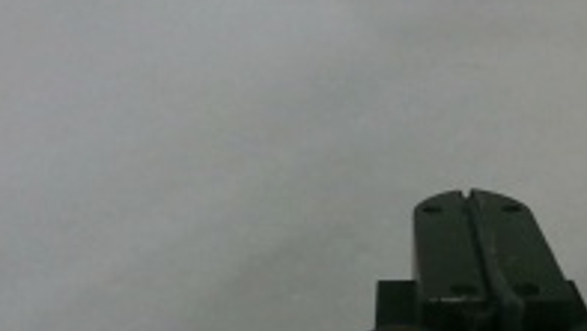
Query: Tell me the distance between the camera and the spot at (445,201).
Result: 11.6 cm
Query: Say the depth of the spot at (7,147).
Result: 18.2 cm
Query: What's the distance to the spot at (81,296) from the camera position?
Result: 15.9 cm
Query: Kindly provide the distance between the spot at (216,180) and the spot at (284,186).
Result: 1.7 cm
Query: How much distance separates the camera from the spot at (487,162)?
Result: 15.2 cm
Query: Would you say the spot at (216,180) lies more than 8 cm from where the camera is?
Result: Yes
Query: Depth of the spot at (28,272) from the viewer?
Result: 16.4 cm
